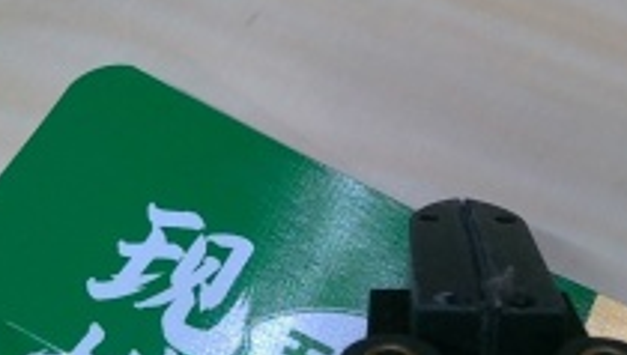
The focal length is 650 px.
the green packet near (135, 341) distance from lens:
4.6 in
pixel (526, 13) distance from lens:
5.6 in
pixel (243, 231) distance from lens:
4.8 in
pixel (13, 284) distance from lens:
4.9 in
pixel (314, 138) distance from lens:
5.2 in
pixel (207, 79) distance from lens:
5.6 in
